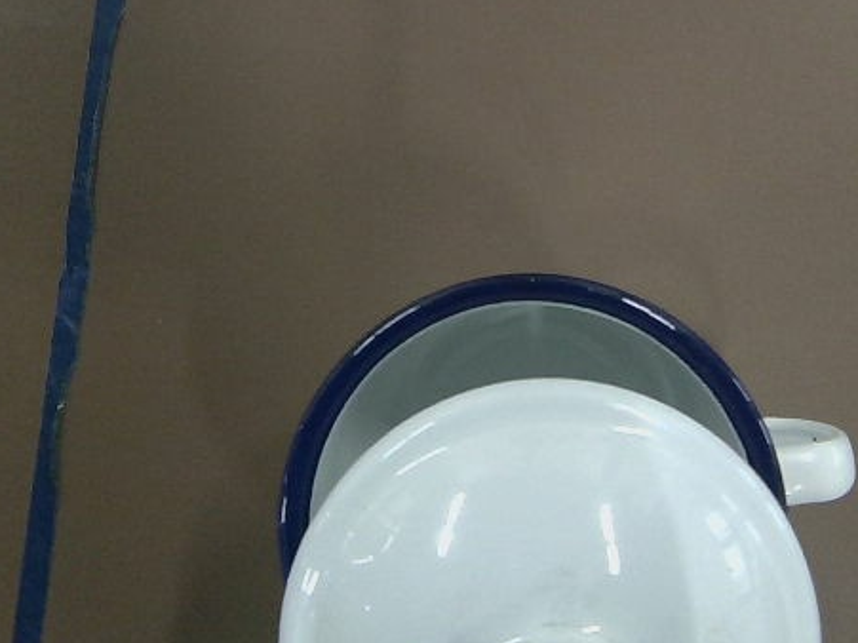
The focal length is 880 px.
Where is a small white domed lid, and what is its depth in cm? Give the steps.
Location: (545, 543)
Edges: (307, 535), (794, 535)
Size in pixels = 794 - 307 = 487 px
Physical size: about 9.2 cm
Depth = focal length * physical size / size in pixels = 880 * 9.2 / 487 = 16.6 cm
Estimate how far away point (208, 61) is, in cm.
30.0
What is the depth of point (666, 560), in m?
0.164
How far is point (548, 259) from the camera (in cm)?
29.4
